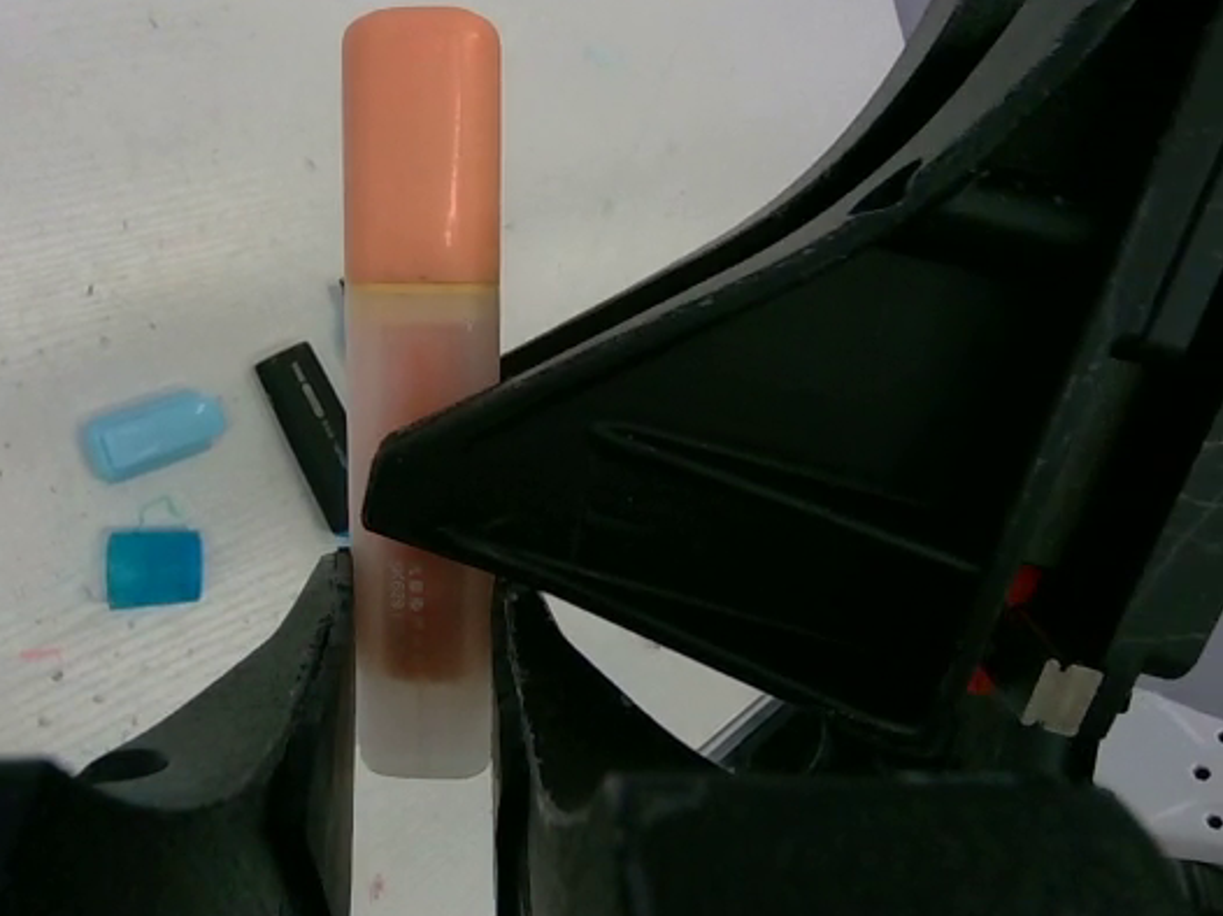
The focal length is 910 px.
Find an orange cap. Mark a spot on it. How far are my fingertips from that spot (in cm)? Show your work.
Where the fingertips would meet: pixel (448, 573), depth ≈ 14.8 cm
Orange cap: pixel (419, 66), depth ≈ 13.1 cm
Forward = object depth − fingertip depth = 13.1 − 14.8 = -1.7 cm
Right of the fingertips ≈ -0.3 cm
Down from the fingertips ≈ -7.6 cm
Straight-line distance = √(forward² + right² + down²) = √((-1.7)² + (-0.3)² + (-7.6)²) = 7.8 cm
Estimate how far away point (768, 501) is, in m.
0.12
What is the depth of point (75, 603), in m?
0.31
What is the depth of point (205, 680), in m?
0.34
